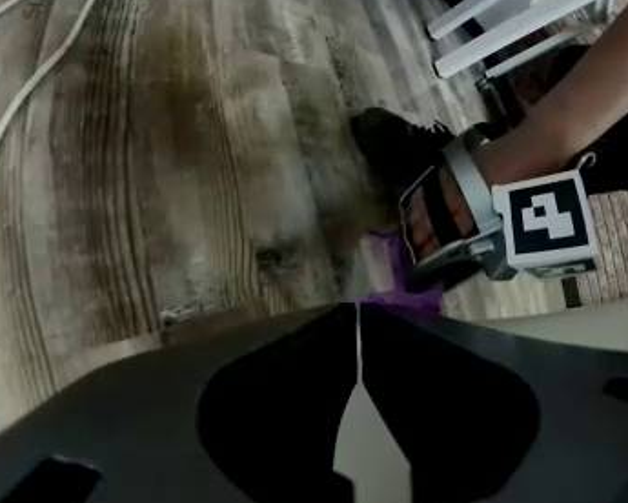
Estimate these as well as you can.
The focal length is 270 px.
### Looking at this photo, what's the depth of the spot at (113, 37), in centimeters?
20.3 cm

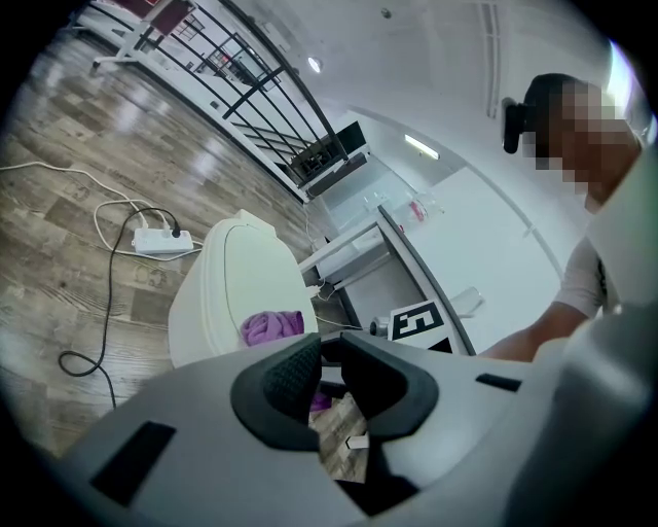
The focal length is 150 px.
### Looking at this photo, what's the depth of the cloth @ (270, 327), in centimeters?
16.2 cm

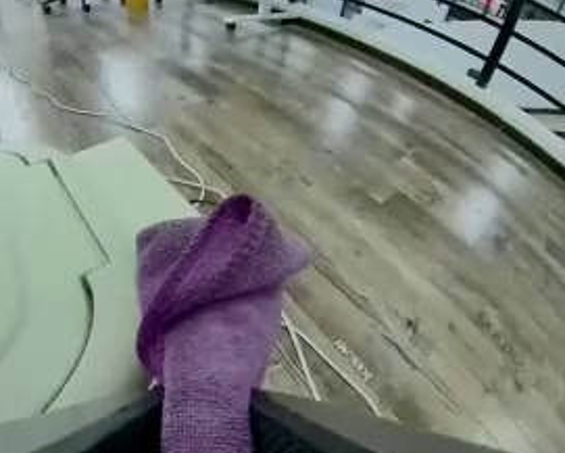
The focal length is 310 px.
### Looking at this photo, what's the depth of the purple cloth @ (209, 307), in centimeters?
10.1 cm

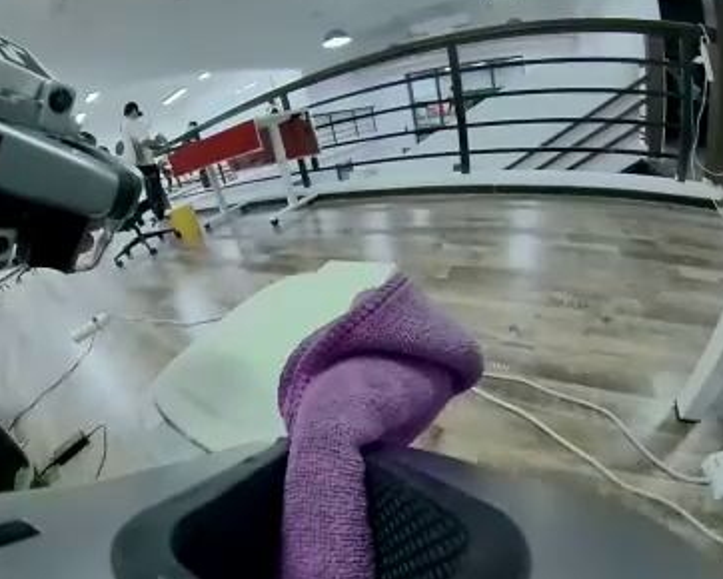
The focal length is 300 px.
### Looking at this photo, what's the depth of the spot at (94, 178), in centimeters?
9.9 cm

